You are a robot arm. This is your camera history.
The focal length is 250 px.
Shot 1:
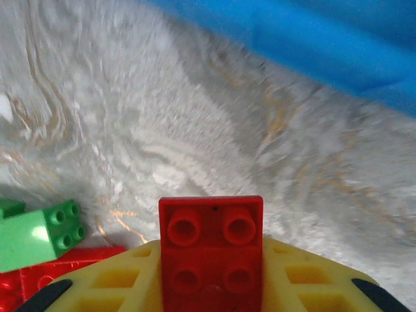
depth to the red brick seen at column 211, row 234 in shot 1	8 cm
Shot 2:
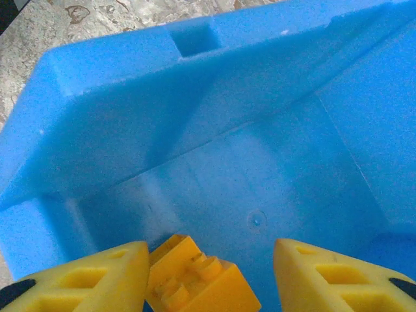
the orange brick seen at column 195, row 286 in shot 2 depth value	10 cm
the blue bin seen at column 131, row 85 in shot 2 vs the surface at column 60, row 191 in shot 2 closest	the blue bin seen at column 131, row 85 in shot 2
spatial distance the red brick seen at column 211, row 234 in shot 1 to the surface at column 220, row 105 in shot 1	11 cm
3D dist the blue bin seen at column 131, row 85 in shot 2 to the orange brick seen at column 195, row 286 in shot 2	8 cm
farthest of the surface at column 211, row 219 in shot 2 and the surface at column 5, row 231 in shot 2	the surface at column 211, row 219 in shot 2
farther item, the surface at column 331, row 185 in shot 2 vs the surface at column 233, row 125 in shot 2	the surface at column 331, row 185 in shot 2
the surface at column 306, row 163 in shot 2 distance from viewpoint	20 cm
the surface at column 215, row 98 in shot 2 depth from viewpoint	9 cm
